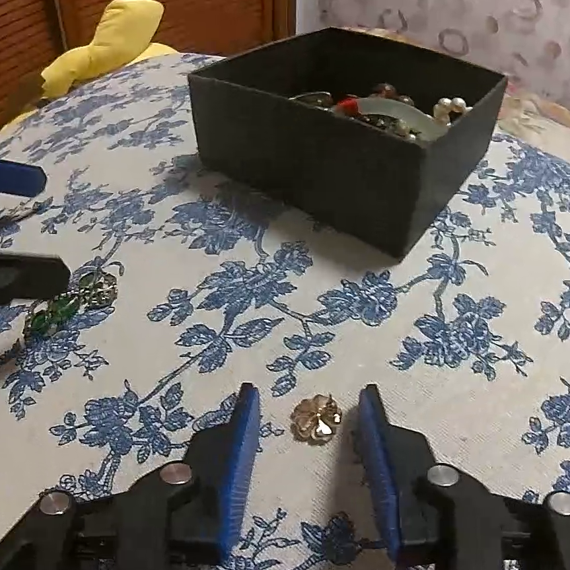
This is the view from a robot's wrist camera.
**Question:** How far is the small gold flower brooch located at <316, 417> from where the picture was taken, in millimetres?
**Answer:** 128 millimetres

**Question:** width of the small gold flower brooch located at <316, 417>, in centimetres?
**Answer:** 1.6 centimetres

